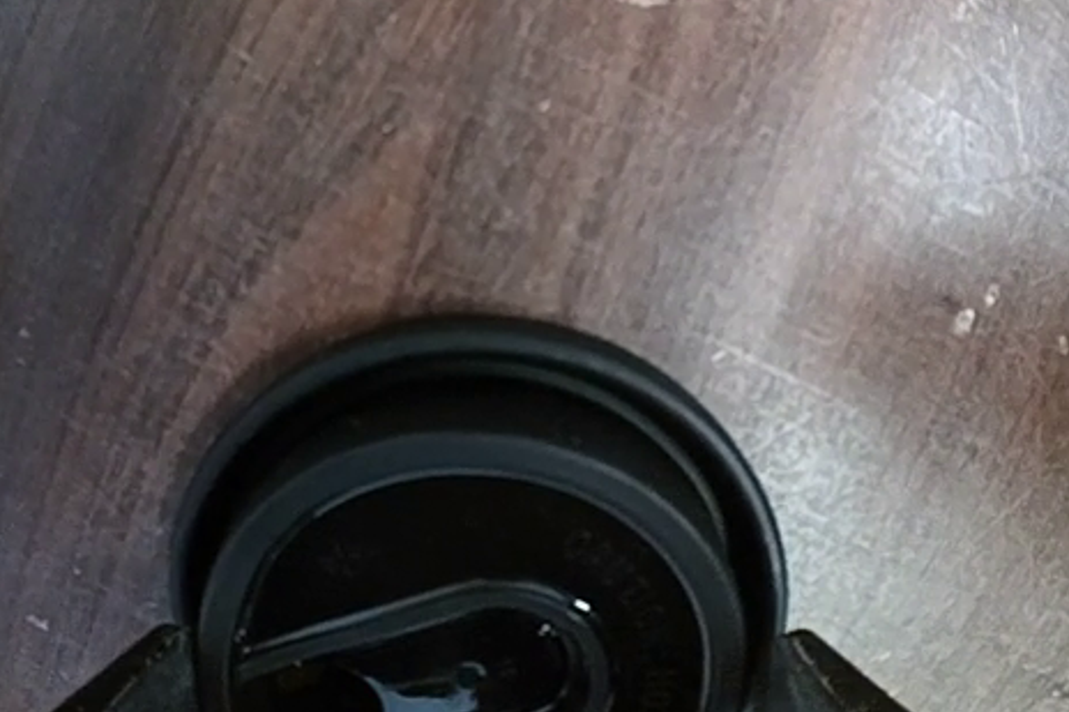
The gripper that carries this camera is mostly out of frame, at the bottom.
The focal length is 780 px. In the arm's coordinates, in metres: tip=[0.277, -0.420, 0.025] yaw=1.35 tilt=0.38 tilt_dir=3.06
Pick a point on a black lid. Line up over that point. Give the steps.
Black lid: at (480, 556)
Where the gripper would land: (485, 681)
Offset right in the picture ≈ 0.000 m
Offset up in the picture ≈ 0.020 m
Picture right, in the arm's axes = (cos(yaw), sin(yaw)) = (cos(1.35), sin(1.35)) = (0.219, 0.976)
Picture up, in the arm's axes = (-sin(yaw), cos(yaw)) = (-0.976, 0.219)
Move = offset right × picture right + offset up × picture up = 0.000 × (0.219, 0.976) + 0.020 × (-0.976, 0.219) = (-0.020, 0.004) m
Target = tip + move = (0.277, -0.420) + (-0.020, 0.004) = (0.257, -0.416) m
Distance to move = √((-0.020)² + 0.004²) = 0.02040 m
Lined up to begin with (within 0.02 m)? 0.02040 ≥ 0.02, so no
